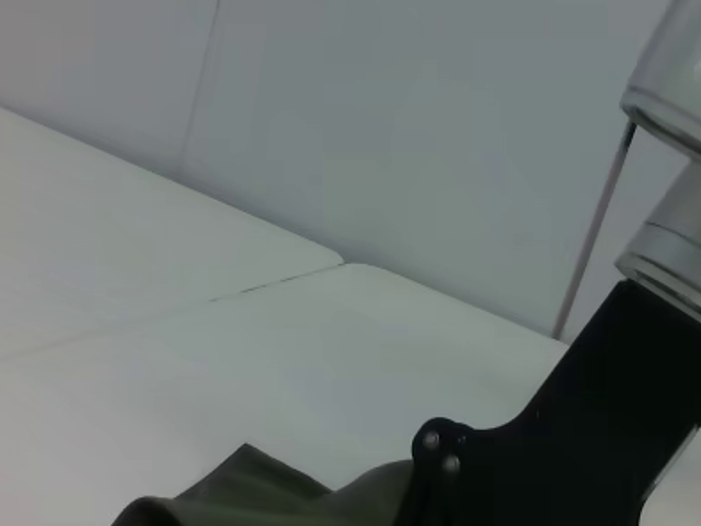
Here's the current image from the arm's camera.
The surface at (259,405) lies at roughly 57.6 cm from the camera.
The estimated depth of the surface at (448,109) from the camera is 85.7 cm.
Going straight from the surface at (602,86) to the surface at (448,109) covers 11.9 cm.
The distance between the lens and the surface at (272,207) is 94.1 cm.
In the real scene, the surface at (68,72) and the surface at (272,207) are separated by 24.1 cm, point to point.
